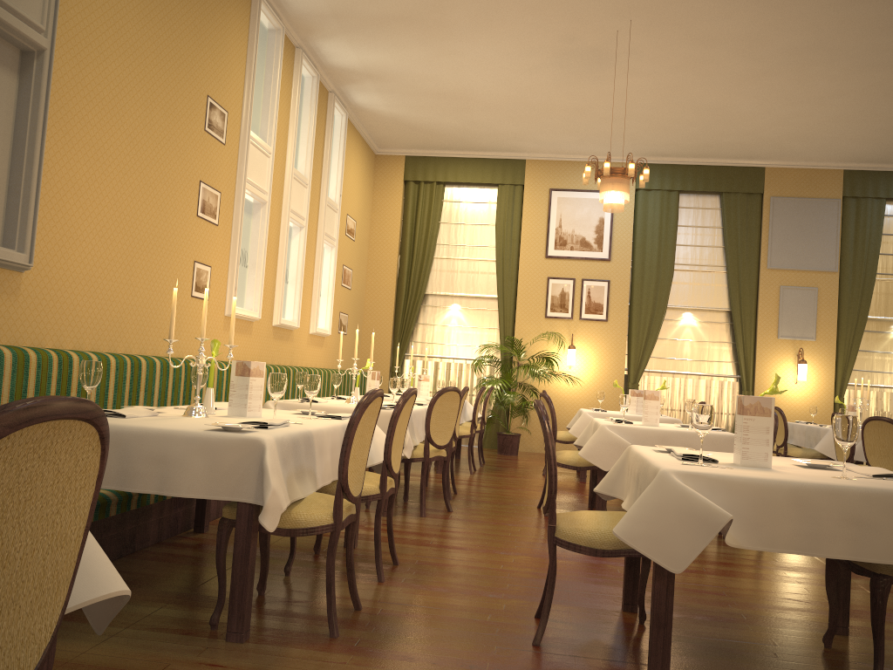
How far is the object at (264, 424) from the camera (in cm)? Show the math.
Opposite edges: (239, 423), (290, 422)
True size ≈ 21.8 cm
Size in the image = √((290 - 239)² + (423 - 422)²) = 51 px
Focal length ≈ 770 px
Depth = focal length × true size / size in the image = 770 × 21.8 / 51 = 329.1 cm
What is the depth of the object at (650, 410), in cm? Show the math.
Opposite edges: (651, 390), (650, 425)
True size ≈ 27.7 cm
Size in the image = √((651 - 650)² + (425 - 390)²) = 35 px
Depth = focal length × true size / size in the image = 770 × 27.7 / 35 = 609.4 cm
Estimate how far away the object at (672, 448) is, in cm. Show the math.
Opposite edges: (653, 446), (694, 449)
True size ≈ 18.4 cm
Size in the image = √((694 - 653)² + (449 - 446)²) = 41 px
Depth = focal length × true size / size in the image = 770 × 18.4 / 41 = 345.6 cm
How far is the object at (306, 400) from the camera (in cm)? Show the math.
Opposite edges: (299, 400), (328, 399)
True size ≈ 22.0 cm
Size in the image = √((328 - 299)² + (400 - 399)²) = 29 px
Depth = focal length × true size / size in the image = 770 × 22.0 / 29 = 584.1 cm
